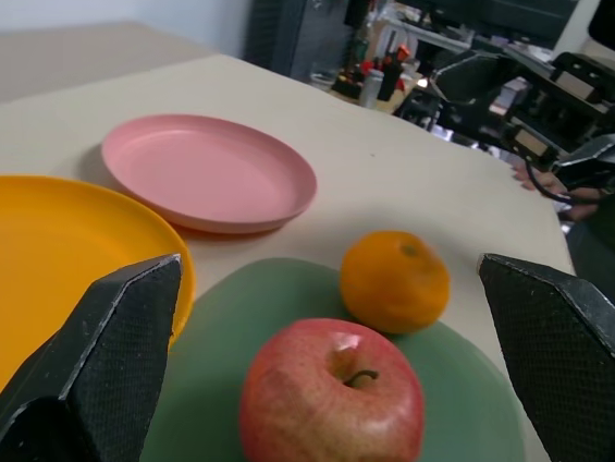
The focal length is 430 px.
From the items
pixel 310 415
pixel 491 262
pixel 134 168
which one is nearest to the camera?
pixel 491 262

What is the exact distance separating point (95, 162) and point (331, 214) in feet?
0.711

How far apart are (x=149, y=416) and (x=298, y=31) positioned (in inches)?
45.63

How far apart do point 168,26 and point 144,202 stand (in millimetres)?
720

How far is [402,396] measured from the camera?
6.65 inches

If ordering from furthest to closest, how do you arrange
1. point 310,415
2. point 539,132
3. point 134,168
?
point 134,168
point 539,132
point 310,415

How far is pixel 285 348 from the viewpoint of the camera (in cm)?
17.1

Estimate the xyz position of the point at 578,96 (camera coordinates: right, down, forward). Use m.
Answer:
(0.145, -0.072, 0.233)

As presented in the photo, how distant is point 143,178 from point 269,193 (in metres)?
0.113

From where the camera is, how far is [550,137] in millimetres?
247

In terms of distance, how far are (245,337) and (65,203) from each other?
16.3cm

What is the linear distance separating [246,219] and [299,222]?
0.053 metres

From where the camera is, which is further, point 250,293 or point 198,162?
point 198,162

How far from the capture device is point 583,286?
0.075 m

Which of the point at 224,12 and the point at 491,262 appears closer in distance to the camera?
the point at 491,262

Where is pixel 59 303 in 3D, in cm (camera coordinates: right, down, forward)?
(-14.0, 4.1, 23.6)

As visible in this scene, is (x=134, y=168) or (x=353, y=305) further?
(x=134, y=168)

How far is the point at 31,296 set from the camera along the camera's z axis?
0.769ft

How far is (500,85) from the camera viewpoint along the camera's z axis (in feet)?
0.841

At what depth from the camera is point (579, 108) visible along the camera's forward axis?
0.771ft

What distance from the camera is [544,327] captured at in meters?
0.077

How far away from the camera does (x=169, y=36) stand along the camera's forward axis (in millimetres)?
777

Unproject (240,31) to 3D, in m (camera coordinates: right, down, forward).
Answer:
(-0.187, -0.553, 1.175)
